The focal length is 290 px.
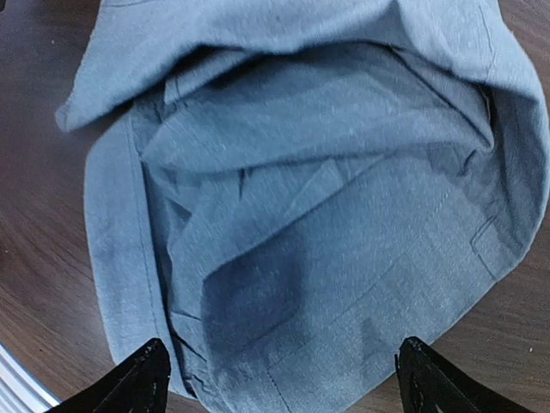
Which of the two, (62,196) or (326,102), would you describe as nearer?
(326,102)

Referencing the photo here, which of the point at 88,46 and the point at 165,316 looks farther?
the point at 88,46

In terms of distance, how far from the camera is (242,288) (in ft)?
0.475

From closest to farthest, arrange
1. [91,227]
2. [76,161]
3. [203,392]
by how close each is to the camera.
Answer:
[203,392], [91,227], [76,161]

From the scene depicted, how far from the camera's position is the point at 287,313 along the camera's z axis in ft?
0.468

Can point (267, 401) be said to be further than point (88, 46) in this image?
No

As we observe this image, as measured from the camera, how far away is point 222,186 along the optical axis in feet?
0.495

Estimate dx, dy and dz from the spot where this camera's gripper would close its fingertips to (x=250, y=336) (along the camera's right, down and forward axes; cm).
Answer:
(-1.7, 1.4, 4.8)

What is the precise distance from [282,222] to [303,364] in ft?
0.254

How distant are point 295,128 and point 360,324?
10.7 cm

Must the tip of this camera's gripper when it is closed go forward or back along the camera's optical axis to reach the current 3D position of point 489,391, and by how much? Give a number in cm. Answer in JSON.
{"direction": "back", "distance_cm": 4.1}

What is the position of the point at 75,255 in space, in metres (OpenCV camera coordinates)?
(-0.140, 0.035, 0.165)

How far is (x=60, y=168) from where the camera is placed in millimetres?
178

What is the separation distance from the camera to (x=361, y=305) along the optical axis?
0.143 meters

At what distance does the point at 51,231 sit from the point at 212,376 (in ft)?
0.509

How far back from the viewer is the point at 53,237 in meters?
0.169

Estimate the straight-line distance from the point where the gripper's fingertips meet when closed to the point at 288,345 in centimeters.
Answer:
5.2

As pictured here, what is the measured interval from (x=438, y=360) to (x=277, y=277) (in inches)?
3.56

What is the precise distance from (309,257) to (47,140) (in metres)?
0.225

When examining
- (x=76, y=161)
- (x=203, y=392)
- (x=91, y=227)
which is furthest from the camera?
(x=76, y=161)

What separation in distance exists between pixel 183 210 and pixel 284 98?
0.263 feet

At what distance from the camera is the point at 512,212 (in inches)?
5.37

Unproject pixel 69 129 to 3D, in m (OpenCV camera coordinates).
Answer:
(-0.162, -0.058, 0.179)

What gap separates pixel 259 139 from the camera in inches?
5.50

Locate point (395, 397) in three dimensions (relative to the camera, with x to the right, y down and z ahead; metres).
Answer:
(0.067, 0.111, 0.133)

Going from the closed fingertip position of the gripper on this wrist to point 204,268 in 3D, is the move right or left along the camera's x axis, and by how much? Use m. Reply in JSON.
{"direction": "left", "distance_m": 0.040}

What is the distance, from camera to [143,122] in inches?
6.48
